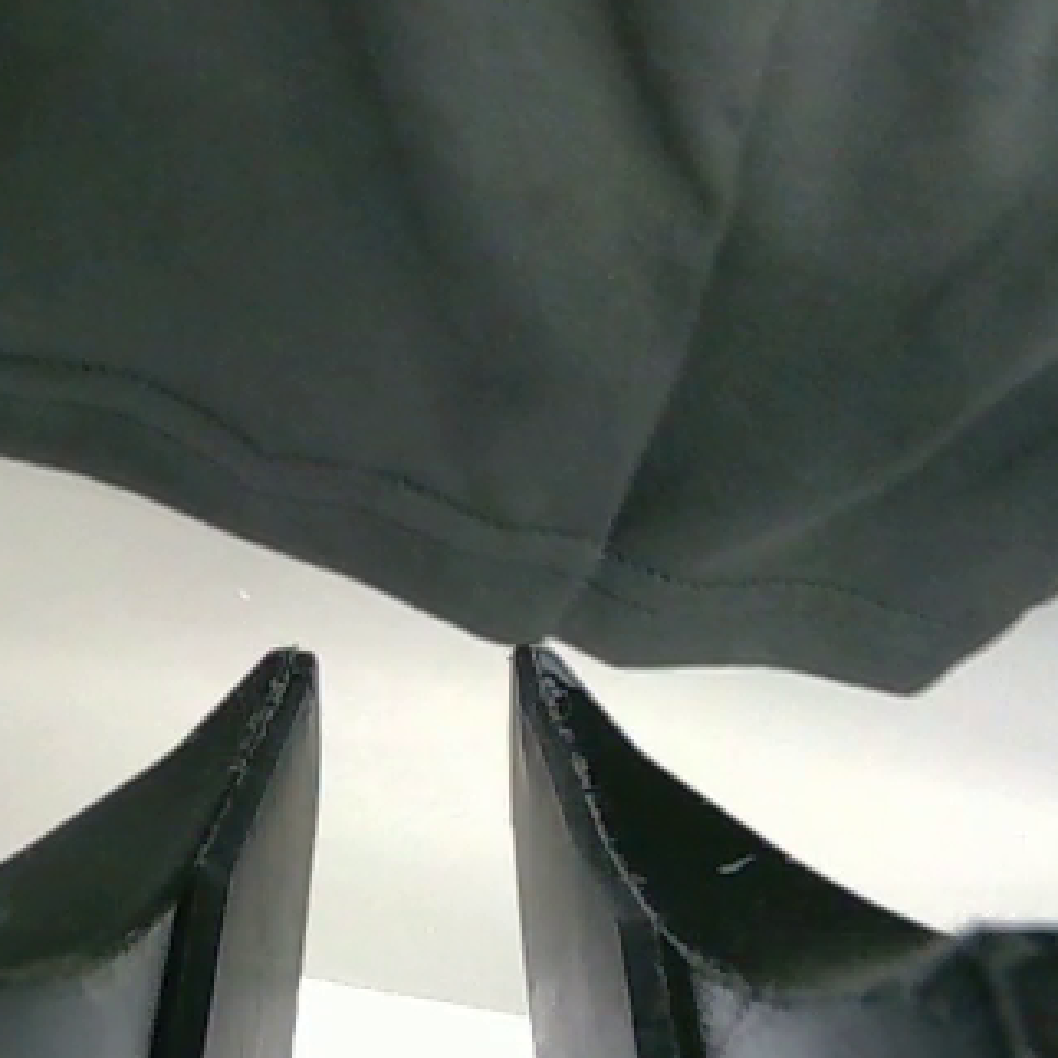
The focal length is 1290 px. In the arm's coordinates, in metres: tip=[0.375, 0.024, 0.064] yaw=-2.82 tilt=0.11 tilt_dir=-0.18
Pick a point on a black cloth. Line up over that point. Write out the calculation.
Black cloth: at (642, 195)
Spot straight below the gripper: (429, 524)
Error right in the image ≈ 0.022 m
Error up in the image ≈ 0.044 m
Image right, in the arm's axes = (cos(yaw), sin(yaw)) = (cos(-2.82), sin(-2.82)) = (-0.949, -0.316)
Image up, in the arm's axes = (-sin(yaw), cos(yaw)) = (0.316, -0.949)
Move = error right × image right + error up × image up = 0.022 × (-0.949, -0.316) + 0.044 × (0.316, -0.949) = (-0.007, -0.049) m
New position = tip + move = (0.375, 0.024) + (-0.007, -0.049) = (0.368, -0.025) m
Length of the move = √((-0.007)² + (-0.049)²) = 0.049 m
Lined up already (within 0.02 m)? 0.049 ≥ 0.02, so no
